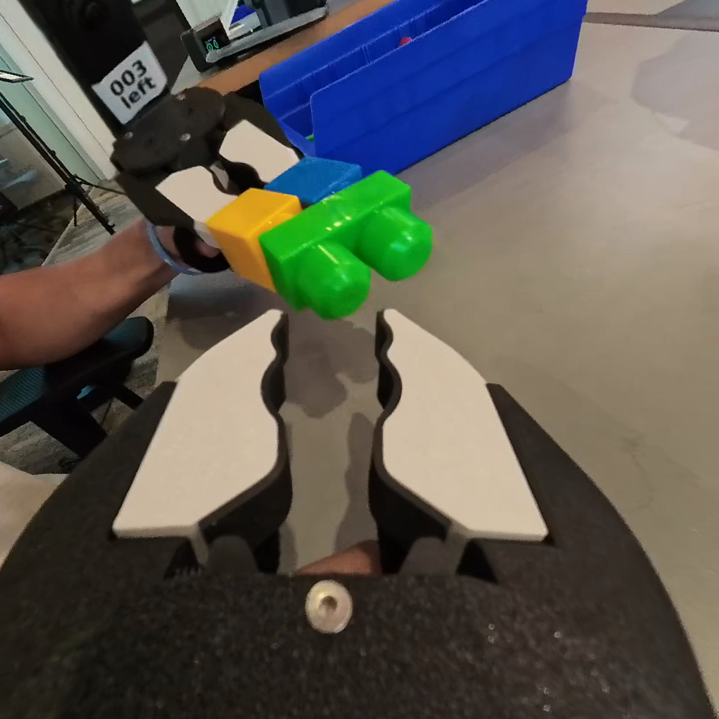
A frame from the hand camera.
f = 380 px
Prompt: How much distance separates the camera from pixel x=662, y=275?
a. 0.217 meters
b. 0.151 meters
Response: a. 0.217 meters

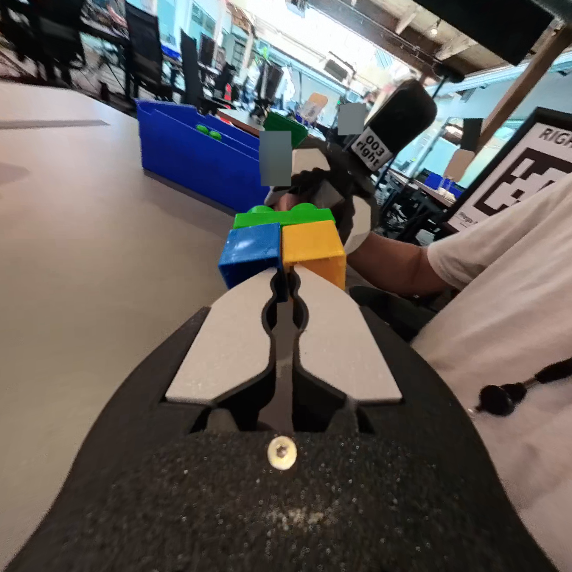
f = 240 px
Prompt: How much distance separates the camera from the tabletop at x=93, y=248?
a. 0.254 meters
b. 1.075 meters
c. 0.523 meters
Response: a. 0.254 meters

